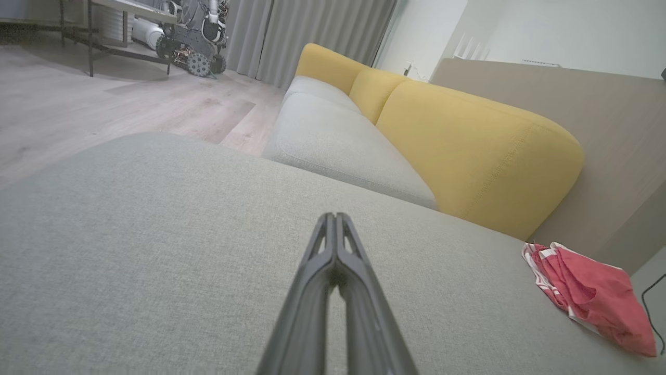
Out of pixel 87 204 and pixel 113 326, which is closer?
pixel 113 326

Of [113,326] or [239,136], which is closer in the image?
[113,326]

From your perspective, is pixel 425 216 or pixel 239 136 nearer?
pixel 425 216

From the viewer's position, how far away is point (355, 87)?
2.550 meters

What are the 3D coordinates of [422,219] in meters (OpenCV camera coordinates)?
(0.177, 0.041, 0.507)

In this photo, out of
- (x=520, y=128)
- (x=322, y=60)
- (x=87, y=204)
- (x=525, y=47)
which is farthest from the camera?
(x=322, y=60)

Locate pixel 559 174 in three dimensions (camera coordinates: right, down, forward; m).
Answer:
(0.652, -0.072, 0.715)

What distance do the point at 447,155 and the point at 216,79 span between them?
98.71 inches

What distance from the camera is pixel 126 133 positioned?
3.581 ft

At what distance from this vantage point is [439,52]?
178.3 centimetres

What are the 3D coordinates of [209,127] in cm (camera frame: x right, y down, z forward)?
(-71.8, -41.7, 147.3)

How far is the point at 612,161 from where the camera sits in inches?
27.34

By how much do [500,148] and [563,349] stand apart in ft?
1.774

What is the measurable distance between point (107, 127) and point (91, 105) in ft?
0.800

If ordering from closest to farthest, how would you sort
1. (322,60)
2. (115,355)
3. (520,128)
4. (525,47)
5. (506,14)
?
(115,355)
(520,128)
(525,47)
(506,14)
(322,60)

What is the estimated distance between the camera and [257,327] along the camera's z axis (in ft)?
0.707

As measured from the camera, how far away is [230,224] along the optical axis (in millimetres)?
299

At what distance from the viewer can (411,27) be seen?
7.926ft

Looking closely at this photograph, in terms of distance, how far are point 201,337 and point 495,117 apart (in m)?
0.919

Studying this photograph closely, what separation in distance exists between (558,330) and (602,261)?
55.2 cm

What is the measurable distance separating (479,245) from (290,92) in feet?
5.052

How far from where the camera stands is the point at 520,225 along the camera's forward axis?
31.45 inches

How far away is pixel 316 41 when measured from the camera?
3.248 meters
